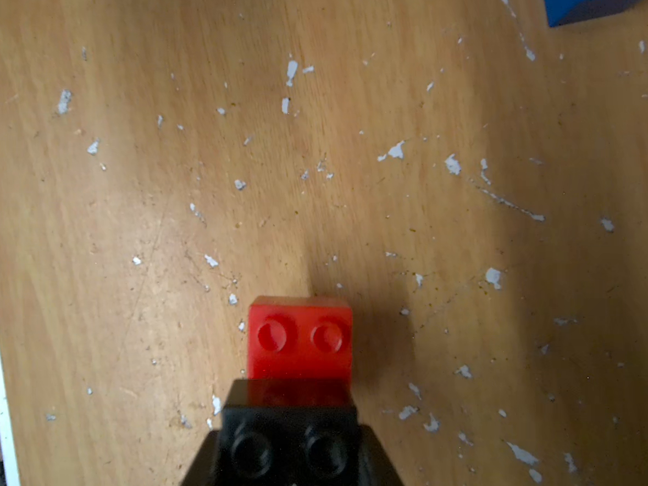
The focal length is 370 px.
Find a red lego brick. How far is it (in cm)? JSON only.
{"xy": [298, 329], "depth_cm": 10.1}
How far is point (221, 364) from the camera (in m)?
0.170
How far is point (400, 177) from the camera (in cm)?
16.5
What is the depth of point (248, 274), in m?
0.170
